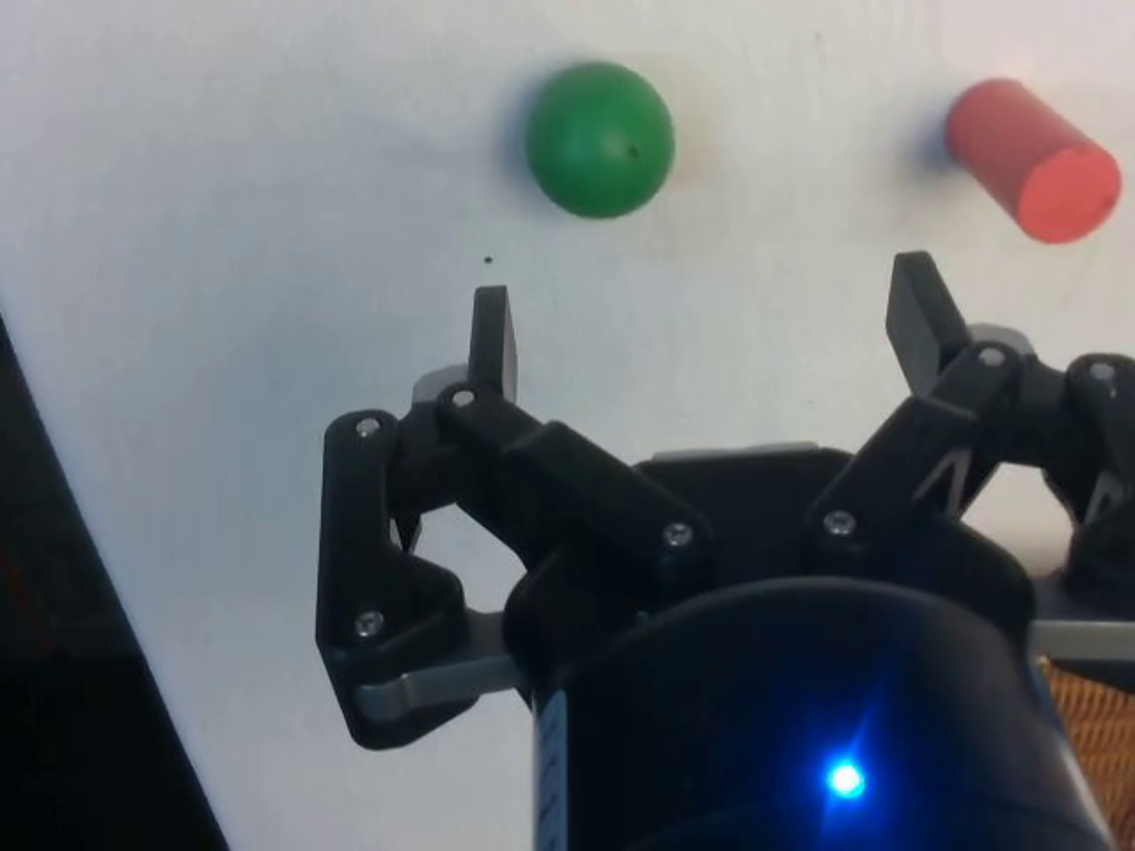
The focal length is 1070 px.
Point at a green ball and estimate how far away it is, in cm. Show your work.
Pixel: (600, 139)
Endpoints: (544, 85), (653, 194)
Size in the image = √((653 − 544)² + (194 − 85)²) = 154 px
True size ≈ 4.4 cm
Depth = focal length × true size / size in the image = 1070 × 4.4 / 154 = 30.6 cm
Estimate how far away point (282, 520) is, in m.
0.43
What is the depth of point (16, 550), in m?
1.46
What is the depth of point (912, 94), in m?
0.34
